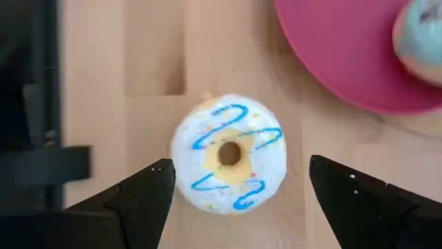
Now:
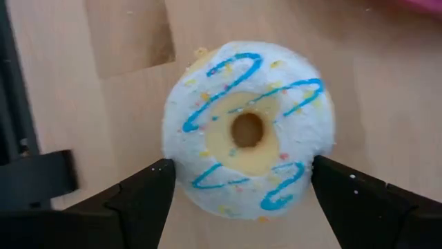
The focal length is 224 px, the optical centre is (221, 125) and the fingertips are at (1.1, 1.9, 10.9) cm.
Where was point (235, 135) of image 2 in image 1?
[221, 156]
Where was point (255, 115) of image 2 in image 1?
[236, 144]
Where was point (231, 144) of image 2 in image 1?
[219, 161]
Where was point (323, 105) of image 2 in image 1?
[280, 145]
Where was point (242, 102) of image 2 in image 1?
[231, 135]
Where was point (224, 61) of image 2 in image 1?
[224, 107]
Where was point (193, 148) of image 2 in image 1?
[196, 161]
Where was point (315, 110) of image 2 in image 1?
[276, 148]
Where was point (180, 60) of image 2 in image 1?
[188, 96]
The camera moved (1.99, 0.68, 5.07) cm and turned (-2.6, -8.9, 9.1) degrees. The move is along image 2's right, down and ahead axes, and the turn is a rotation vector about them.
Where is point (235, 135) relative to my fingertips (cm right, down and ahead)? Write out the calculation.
In image 1: (221, 156)
Lens distortion: small
Corrected for the turn = (221, 156) rotated by (2.6, 8.9, -9.1) degrees = (260, 143)
Parallax in x = 260 - 235 = 25 px
Pixels from centre = 260 - 221 = 39 px
Depth = (focal length * move right - pixels from centre * move ahead) / parallax = (224 * 1.99 - 39 * 5.07) / 25 = (445.76 - 197.73) / 25 = 248.03 / 25 = 9.9 cm
Right of the camera = (x - centre x) * depth / focal length = (235 - 221) * 9.9 / 224 = 0.6 cm
Down from the camera = (y - centre y) * depth / focal length = (135 - 125) * 9.9 / 224 = 0.4 cm
Offset = (right, down, depth) - fingertips = (0.6, 0.4, 9.9) - (1.1, 1.9, 10.9) = (-0.5, -1.5, -1.0) cm
Between the fingers? maybe
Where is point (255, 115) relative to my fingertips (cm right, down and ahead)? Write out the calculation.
In image 1: (236, 144)
Lens distortion: small
Corrected for the turn = (236, 144) rotated by (2.6, 8.9, -9.1) degrees = (273, 129)
Parallax in x = 273 - 255 = 18 px
Pixels from centre = 273 - 221 = 52 px
Depth = (focal length * move right - pixels from centre * move ahead) / parallax = (224 * 1.99 - 52 * 5.07) / 18 = (445.76 - 263.64) / 18 = 182.12 / 18 = 10.1 cm
Right of the camera = (x - centre x) * depth / focal length = (255 - 221) * 10.1 / 224 = 1.5 cm
Down from the camera = (y - centre y) * depth / focal length = (115 - 125) * 10.1 / 224 = -0.5 cm
Offset = (right, down, depth) - fingertips = (1.5, -0.5, 10.1) - (1.1, 1.9, 10.9) = (0.4, -2.4, -0.8) cm
Between the fingers? no
